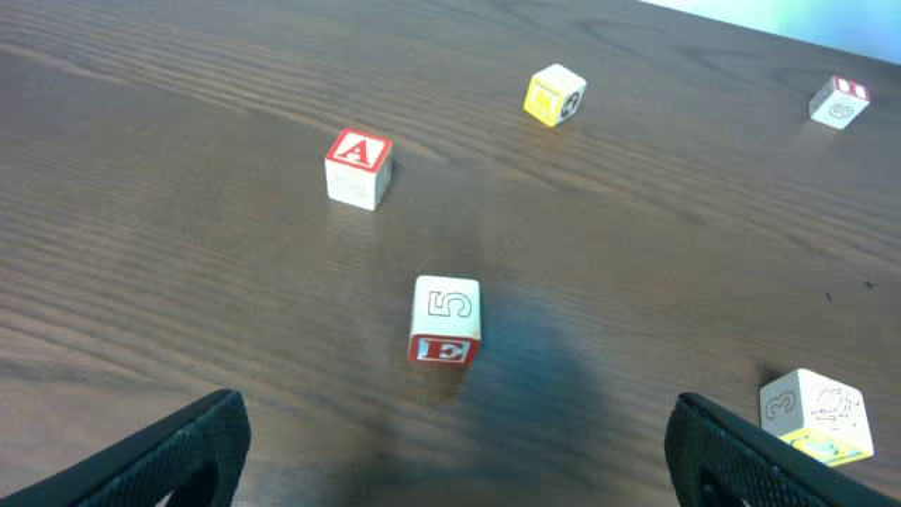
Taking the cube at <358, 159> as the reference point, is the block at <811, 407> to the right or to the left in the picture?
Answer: right
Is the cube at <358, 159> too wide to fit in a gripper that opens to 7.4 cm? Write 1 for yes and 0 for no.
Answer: 0
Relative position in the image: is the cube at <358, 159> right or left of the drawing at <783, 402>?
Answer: left
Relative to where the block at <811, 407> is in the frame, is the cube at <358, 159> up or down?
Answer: up
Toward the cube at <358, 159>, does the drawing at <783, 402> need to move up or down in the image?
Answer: up
